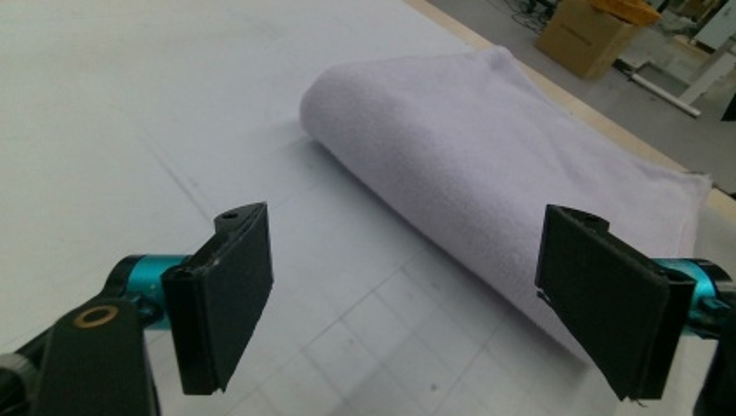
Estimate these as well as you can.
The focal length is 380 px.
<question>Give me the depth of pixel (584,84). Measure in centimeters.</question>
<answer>I'd estimate 233.4 centimeters.</answer>
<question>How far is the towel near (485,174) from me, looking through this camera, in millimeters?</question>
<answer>166 millimeters, roughly.</answer>
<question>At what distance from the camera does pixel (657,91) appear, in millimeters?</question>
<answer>Roughly 2661 millimeters.</answer>
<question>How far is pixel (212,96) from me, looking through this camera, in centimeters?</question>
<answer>It's roughly 21.4 centimeters from the lens.</answer>
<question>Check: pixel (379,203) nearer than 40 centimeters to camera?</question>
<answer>Yes</answer>
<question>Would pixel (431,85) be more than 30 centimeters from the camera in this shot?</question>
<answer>No</answer>
